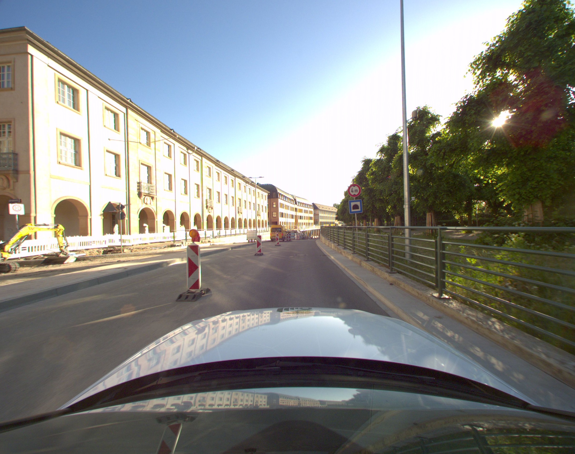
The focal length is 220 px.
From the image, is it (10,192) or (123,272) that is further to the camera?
(10,192)

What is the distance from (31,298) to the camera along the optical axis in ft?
15.1

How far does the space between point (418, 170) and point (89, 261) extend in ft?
67.6

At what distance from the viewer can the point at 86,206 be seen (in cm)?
1616

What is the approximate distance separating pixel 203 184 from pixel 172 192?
806 cm

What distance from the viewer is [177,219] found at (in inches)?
1087

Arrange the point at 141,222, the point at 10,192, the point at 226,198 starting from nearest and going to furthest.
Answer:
the point at 10,192 → the point at 141,222 → the point at 226,198

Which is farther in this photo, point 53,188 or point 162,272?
point 53,188

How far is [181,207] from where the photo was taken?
28.5 meters

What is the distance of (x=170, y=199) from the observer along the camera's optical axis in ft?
86.4

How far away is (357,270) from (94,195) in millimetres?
20364

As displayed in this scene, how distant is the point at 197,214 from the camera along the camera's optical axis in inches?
1302

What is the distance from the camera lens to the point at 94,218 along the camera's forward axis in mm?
16749

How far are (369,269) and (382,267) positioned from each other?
0.68m

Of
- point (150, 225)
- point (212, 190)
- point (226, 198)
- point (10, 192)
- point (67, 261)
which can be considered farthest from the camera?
point (226, 198)

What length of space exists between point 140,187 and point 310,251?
18.4 m

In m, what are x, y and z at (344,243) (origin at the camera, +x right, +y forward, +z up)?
(2.88, 11.78, -0.96)

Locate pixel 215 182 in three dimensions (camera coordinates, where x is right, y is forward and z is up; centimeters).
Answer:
(-1375, 3899, 774)

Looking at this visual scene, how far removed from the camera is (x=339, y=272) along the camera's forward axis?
24.3 feet

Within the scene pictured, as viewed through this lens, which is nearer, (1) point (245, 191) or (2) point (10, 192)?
(2) point (10, 192)

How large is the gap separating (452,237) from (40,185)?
29590 mm

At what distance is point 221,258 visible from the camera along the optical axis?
11.2 metres

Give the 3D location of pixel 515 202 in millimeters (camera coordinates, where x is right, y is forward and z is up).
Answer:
(9600, 9208, 985)
